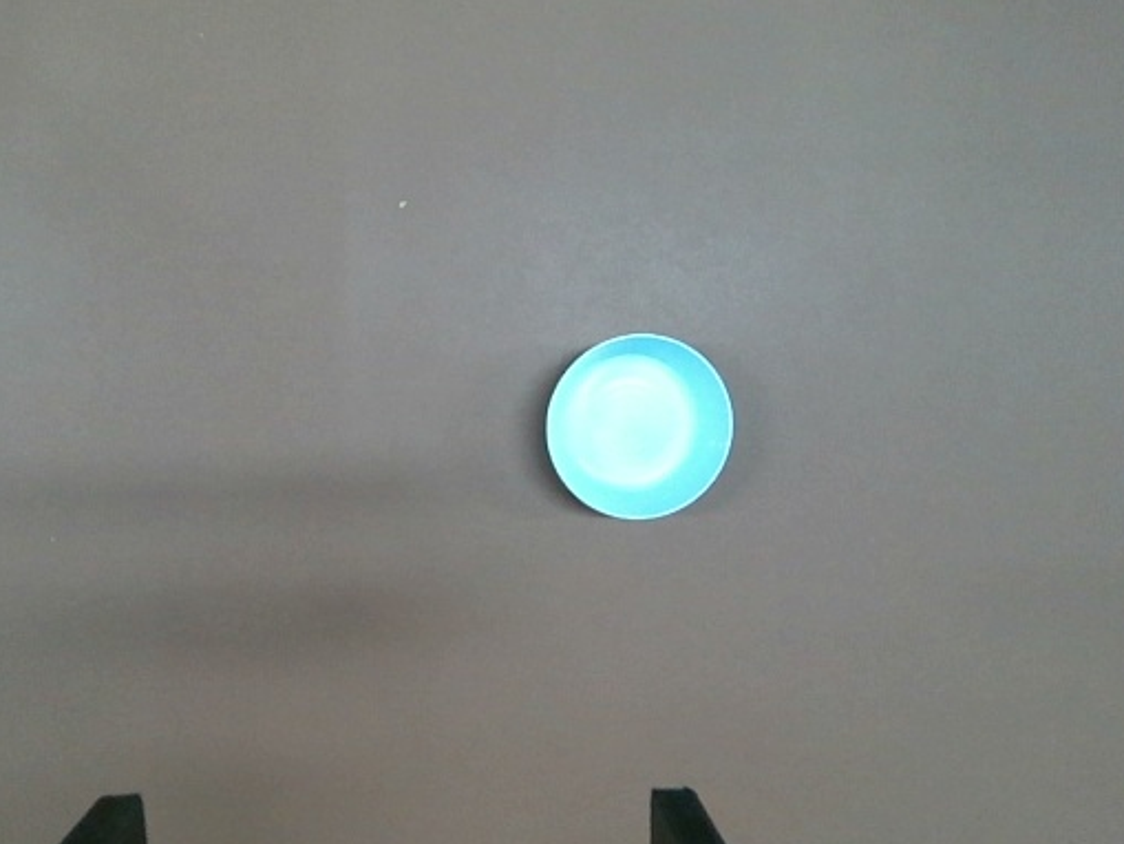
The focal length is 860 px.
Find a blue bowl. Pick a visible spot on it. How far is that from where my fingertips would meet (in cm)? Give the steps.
Where the fingertips would meet: at (399, 805), depth ≈ 16.4 cm
Blue bowl: at (637, 425), depth ≈ 58.7 cm
Forward = object depth - fingertip depth = 58.7 - 16.4 = 42.3 cm
Right of the fingertips ≈ 13.5 cm
Down from the fingertips ≈ -10.7 cm
Total distance = √(forward² + right² + down²) = √(42.3² + 13.5² + (-10.7)²) = 45.7 cm
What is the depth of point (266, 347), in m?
0.593
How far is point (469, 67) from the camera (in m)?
0.561
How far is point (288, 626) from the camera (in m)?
0.624
